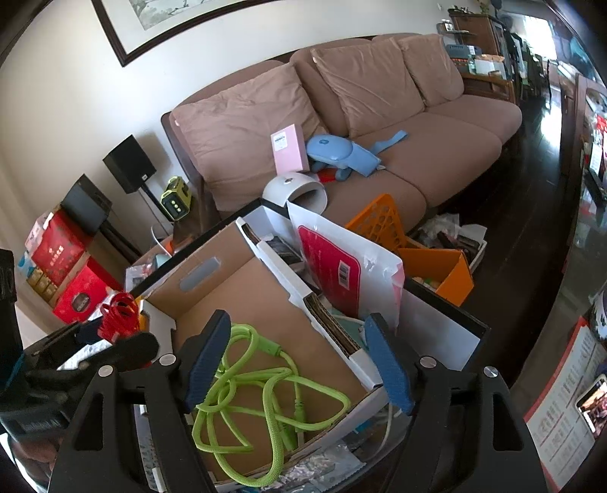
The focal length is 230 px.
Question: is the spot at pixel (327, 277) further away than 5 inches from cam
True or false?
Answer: true

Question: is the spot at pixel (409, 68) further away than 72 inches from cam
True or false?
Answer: false

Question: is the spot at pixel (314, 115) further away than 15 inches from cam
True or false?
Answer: true

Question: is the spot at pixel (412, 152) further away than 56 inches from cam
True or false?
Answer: false

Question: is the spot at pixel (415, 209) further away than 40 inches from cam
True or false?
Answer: false

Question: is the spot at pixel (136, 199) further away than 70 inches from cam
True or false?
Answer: false

